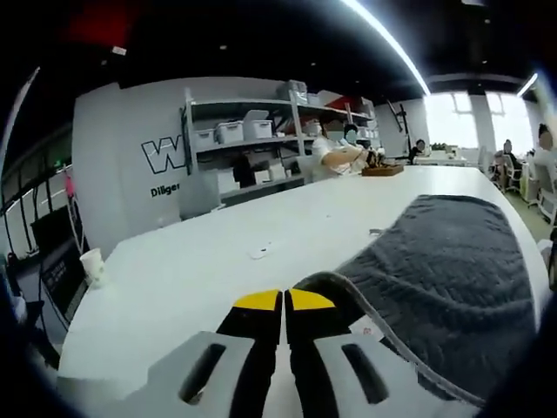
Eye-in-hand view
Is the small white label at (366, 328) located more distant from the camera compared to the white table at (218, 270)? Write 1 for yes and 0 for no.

0

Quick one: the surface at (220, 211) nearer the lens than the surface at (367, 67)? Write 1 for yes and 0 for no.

1

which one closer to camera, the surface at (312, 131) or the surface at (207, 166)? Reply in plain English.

The surface at (207, 166), it seems.

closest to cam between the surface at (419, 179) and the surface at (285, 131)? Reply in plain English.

Closer: the surface at (419, 179)

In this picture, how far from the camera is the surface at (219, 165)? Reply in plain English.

2.48 m from the camera.

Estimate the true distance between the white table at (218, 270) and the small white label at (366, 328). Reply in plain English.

Around 0.27 m.

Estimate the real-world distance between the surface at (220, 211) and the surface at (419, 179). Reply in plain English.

About 1.08 m apart.

